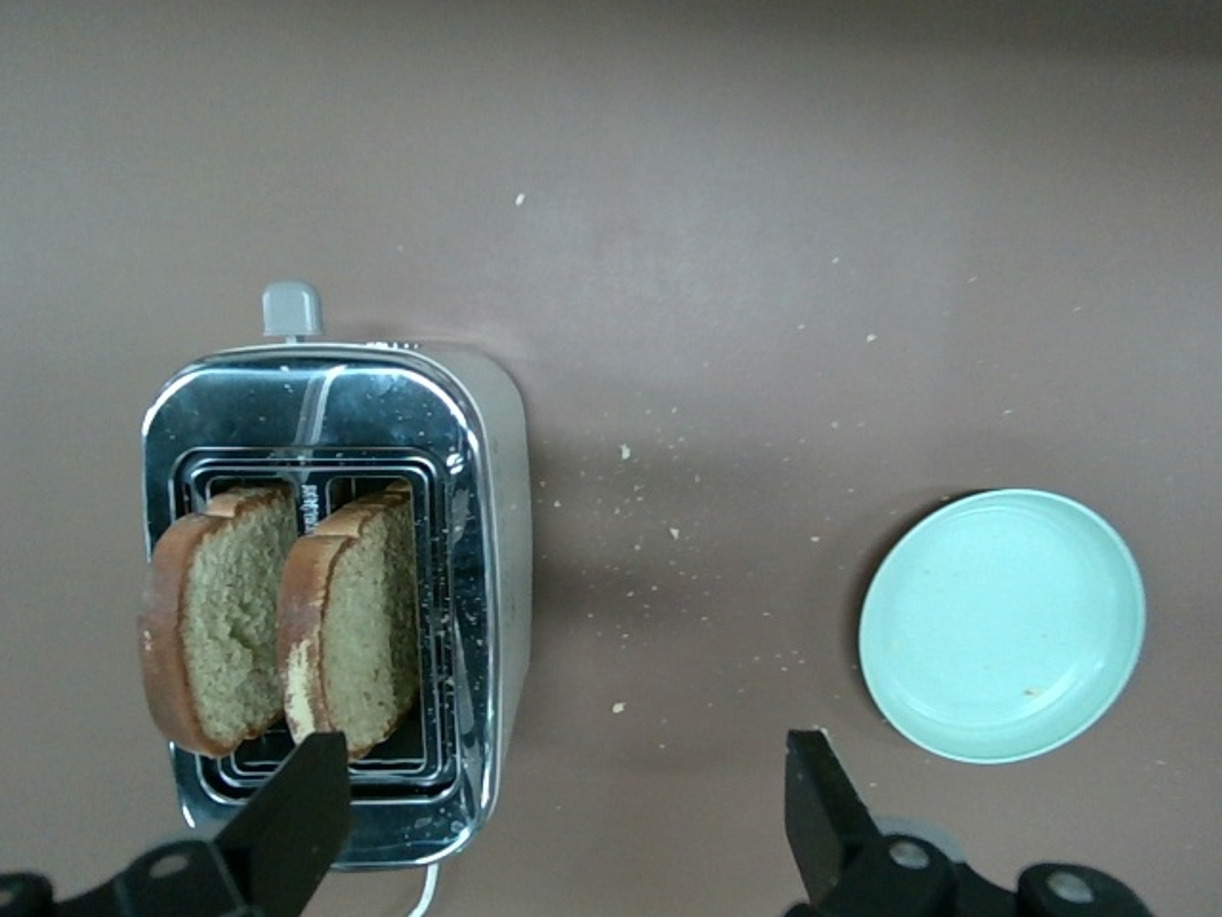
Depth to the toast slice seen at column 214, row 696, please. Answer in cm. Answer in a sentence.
The distance from the camera to the toast slice seen at column 214, row 696 is 29.5 centimeters.
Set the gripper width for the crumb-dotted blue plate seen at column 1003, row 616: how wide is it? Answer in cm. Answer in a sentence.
Measured across, the crumb-dotted blue plate seen at column 1003, row 616 comes to 19.9 centimeters.
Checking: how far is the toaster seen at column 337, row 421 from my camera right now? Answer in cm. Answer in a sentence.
Looking through the camera, the toaster seen at column 337, row 421 is about 31.2 centimeters away.
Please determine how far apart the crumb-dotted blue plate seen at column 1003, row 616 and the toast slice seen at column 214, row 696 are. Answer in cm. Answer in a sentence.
A string stretched from the crumb-dotted blue plate seen at column 1003, row 616 to the toast slice seen at column 214, row 696 would measure 49.2 centimeters.
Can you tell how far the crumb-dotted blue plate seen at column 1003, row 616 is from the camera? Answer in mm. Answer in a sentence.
From the lens, the crumb-dotted blue plate seen at column 1003, row 616 is about 523 millimeters away.
